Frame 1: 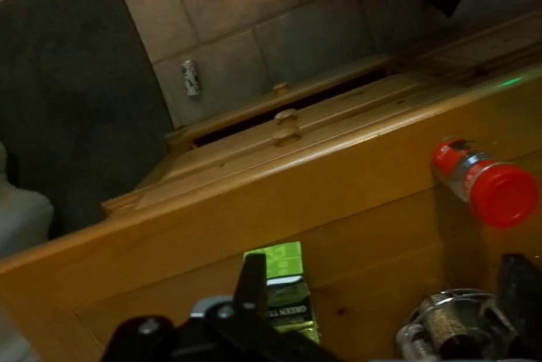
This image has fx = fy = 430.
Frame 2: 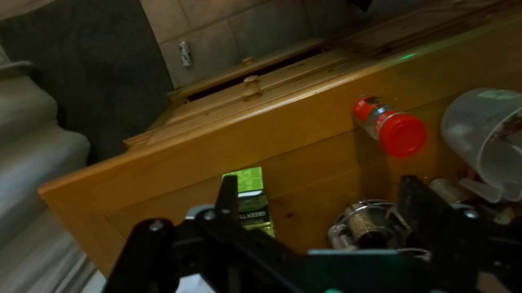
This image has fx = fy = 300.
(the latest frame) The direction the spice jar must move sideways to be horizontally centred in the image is left.
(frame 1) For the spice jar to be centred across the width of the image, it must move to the left.
